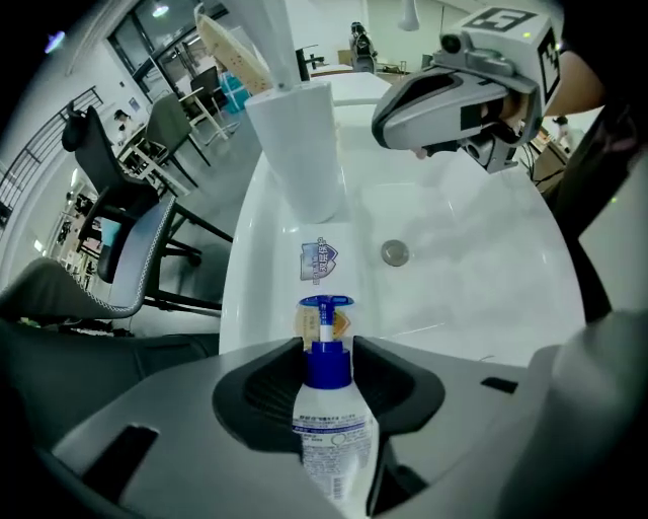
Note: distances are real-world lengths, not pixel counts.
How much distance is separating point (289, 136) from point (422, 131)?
0.281ft

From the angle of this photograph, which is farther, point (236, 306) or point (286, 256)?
point (286, 256)

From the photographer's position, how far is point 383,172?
0.18m

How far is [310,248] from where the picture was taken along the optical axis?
0.478ft

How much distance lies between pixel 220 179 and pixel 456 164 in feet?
5.20

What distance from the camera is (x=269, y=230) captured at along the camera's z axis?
14.4 centimetres

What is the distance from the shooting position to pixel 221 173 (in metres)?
1.15

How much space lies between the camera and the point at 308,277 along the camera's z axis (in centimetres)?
13.7

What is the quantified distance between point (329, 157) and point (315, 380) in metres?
0.16

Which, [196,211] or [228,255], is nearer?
[228,255]

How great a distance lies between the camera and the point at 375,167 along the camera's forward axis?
0.18 meters

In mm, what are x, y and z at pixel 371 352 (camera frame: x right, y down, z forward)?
(27, 55, 82)

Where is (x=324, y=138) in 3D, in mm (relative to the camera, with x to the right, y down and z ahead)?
(-1, -82, 85)

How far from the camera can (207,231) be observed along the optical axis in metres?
0.88

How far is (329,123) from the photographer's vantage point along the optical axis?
0.08 m

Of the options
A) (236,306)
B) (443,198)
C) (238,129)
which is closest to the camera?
(236,306)

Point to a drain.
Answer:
(395, 252)

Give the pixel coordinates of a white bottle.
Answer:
(330, 431)

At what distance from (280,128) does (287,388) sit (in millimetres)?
155
